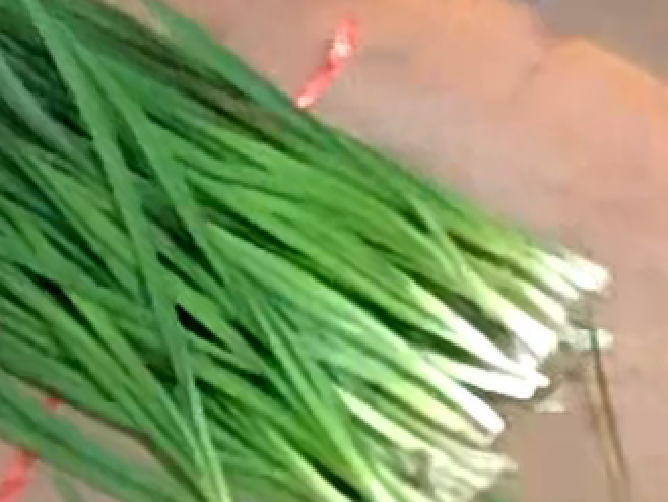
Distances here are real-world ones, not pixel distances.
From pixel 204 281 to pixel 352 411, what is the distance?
7.2cm

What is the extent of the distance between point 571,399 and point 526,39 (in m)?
0.180

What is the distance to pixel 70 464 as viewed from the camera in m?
0.557

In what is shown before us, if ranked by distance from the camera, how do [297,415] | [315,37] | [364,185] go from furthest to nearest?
1. [315,37]
2. [364,185]
3. [297,415]

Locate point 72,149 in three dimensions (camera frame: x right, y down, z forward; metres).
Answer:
(-0.102, -0.039, 0.589)

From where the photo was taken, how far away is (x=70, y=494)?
21.66 inches

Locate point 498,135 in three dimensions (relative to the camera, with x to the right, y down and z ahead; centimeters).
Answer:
(7.0, -5.0, 66.8)

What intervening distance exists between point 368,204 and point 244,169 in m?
0.050

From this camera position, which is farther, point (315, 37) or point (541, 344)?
point (315, 37)

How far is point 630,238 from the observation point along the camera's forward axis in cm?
65.4

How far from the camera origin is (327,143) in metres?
0.617

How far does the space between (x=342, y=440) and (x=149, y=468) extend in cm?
7.3

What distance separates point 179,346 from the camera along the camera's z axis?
55.1 cm

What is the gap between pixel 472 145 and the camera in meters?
0.665

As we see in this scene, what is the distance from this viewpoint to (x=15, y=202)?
22.84 inches

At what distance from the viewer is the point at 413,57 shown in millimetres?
687

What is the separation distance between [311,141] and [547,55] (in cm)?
13.7

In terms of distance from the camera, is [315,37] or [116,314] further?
[315,37]

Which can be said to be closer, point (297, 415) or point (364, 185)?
point (297, 415)

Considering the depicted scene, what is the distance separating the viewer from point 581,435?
1.966 ft

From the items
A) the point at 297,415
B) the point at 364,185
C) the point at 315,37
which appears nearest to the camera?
the point at 297,415

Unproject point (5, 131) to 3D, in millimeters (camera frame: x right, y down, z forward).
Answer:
(-129, -47, 592)

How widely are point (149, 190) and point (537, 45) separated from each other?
206mm
